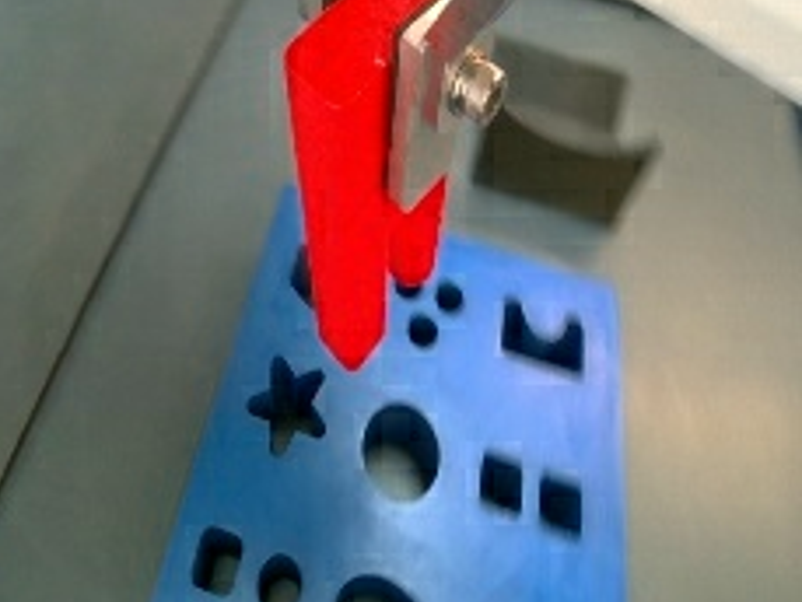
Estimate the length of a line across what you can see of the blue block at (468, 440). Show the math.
Actual span ~ 23.6 cm
Edges: (204, 440), (621, 440)
Span in the image = 621 - 204 = 417 px
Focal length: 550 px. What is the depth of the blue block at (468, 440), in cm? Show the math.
Distance from the camera = focal length * actual span / span in the image = 550 * 23.6 / 417 = 31.1 cm
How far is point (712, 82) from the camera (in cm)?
52.2
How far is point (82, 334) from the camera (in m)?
0.379
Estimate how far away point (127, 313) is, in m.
0.388
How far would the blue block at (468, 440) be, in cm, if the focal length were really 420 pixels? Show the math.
Distance from the camera = focal length * actual span / span in the image = 420 * 23.6 / 417 = 23.8 cm
